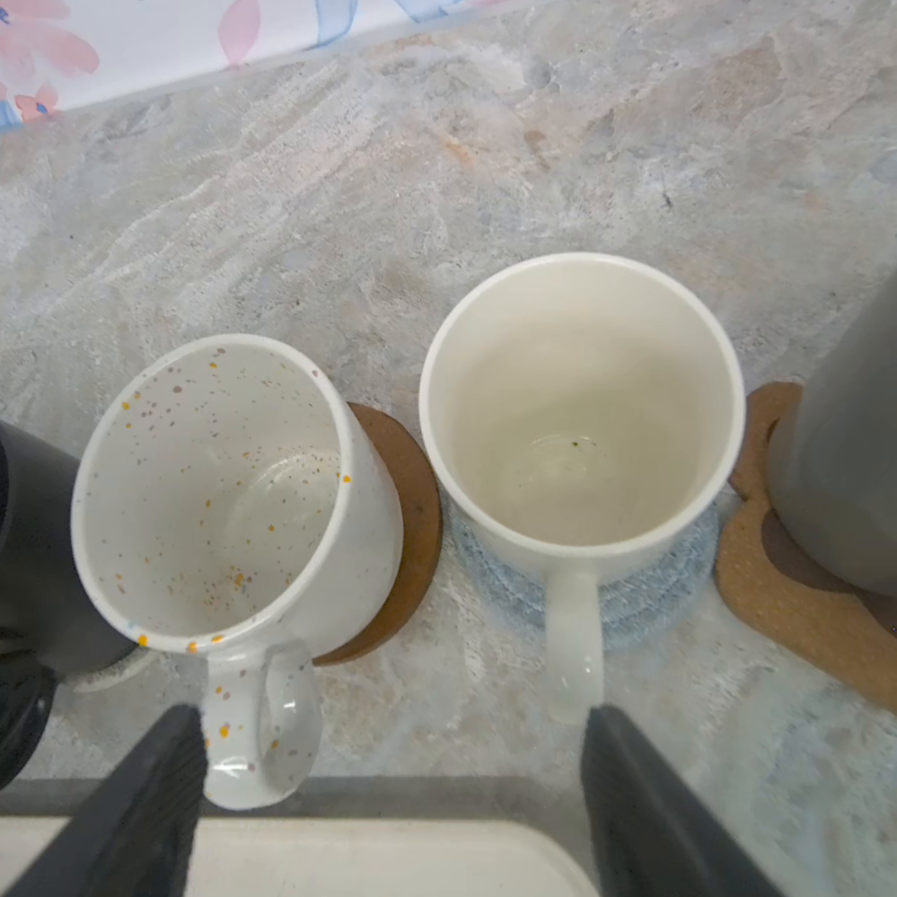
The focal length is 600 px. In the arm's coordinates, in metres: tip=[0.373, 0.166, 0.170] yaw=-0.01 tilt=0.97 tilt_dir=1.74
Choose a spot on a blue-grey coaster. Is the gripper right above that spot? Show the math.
Blue-grey coaster: at (645, 602)
Going straight down, the gripper lands at: (484, 737)
Offset right in the picture ≈ 0.065 m
Offset up in the picture ≈ 0.042 m
Picture right, in the arm's axes = (cos(yaw), sin(yaw)) = (cos(-0.01), sin(-0.01)) = (1.000, -0.010)
Picture up, in the arm's axes = (-sin(yaw), cos(yaw)) = (0.010, 1.000)
Move = offset right × picture right + offset up × picture up = 0.065 × (1.000, -0.010) + 0.042 × (0.010, 1.000) = (0.065, 0.041) m
Goal = tip + move = (0.373, 0.166) + (0.065, 0.041) = (0.438, 0.207) m
Distance to move = √(0.065² + 0.041²) = 0.077 m
Lined up (within 0.02 m)? 0.077 ≥ 0.02, so no
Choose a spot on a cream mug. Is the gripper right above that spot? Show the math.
Cream mug: at (578, 378)
Going straight down, the gripper lands at: (484, 737)
Offset right in the picture ≈ 0.048 m
Offset up in the picture ≈ 0.107 m
Picture right, in the arm's axes = (cos(yaw), sin(yaw)) = (cos(-0.01), sin(-0.01)) = (1.000, -0.010)
Picture up, in the arm's axes = (-sin(yaw), cos(yaw)) = (0.010, 1.000)
Move = offset right × picture right + offset up × picture up = 0.048 × (1.000, -0.010) + 0.107 × (0.010, 1.000) = (0.049, 0.107) m
Goal = tip + move = (0.373, 0.166) + (0.049, 0.107) = (0.422, 0.273) m
Distance to move = √(0.049² + 0.107²) = 0.118 m
Lined up (within 0.02 m)? 0.118 ≥ 0.02, so no
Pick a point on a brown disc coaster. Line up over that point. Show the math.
Brown disc coaster: at (854, 632)
Going straight down, the gripper lands at: (484, 737)
Offset right in the picture ≈ 0.131 m
Offset up in the picture ≈ 0.030 m
Picture right, in the arm's axes = (cos(yaw), sin(yaw)) = (cos(-0.01), sin(-0.01)) = (1.000, -0.010)
Picture up, in the arm's axes = (-sin(yaw), cos(yaw)) = (0.010, 1.000)
Move = offset right × picture right + offset up × picture up = 0.131 × (1.000, -0.010) + 0.030 × (0.010, 1.000) = (0.131, 0.029) m
Goal = tip + move = (0.373, 0.166) + (0.131, 0.029) = (0.504, 0.195) m
Distance to move = √(0.131² + 0.029²) = 0.134 m
Lined up before the move (within 0.02 m)? 0.134 ≥ 0.02, so no
